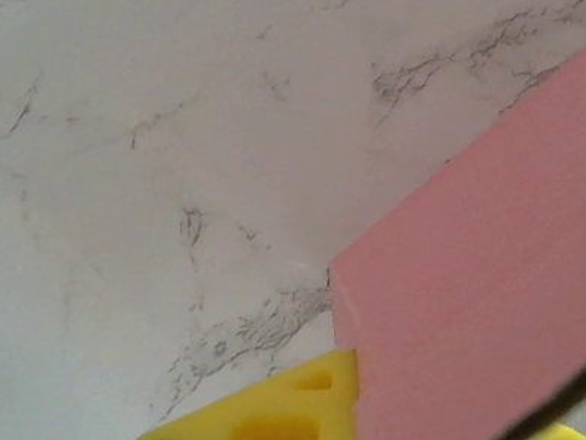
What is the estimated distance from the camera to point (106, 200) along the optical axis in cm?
21.3

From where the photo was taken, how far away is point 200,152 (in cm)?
21.3

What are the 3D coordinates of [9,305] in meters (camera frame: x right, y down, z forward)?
(-0.097, 0.029, 0.214)

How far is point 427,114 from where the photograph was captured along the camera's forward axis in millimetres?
210

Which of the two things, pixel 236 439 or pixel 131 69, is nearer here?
pixel 236 439

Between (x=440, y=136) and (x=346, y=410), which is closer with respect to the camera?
(x=346, y=410)

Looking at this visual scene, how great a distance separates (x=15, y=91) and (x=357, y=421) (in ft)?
0.632

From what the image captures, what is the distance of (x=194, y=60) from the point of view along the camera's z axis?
0.700ft

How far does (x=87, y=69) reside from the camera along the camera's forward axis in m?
0.215

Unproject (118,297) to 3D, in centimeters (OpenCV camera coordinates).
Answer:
(-6.0, 2.7, 21.3)

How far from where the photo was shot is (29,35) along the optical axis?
216mm

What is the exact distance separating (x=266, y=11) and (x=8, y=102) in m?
0.096

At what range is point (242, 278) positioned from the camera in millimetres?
211

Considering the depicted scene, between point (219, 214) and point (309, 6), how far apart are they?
8.2cm

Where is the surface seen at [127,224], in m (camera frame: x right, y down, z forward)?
(-0.058, 0.001, 0.213)

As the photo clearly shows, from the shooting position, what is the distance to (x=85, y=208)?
0.701ft

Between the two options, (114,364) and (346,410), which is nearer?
(346,410)

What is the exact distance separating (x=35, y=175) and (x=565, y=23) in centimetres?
20.2

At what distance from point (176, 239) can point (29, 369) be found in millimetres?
67

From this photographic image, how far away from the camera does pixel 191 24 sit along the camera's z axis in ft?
0.701

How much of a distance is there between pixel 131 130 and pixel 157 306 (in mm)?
63
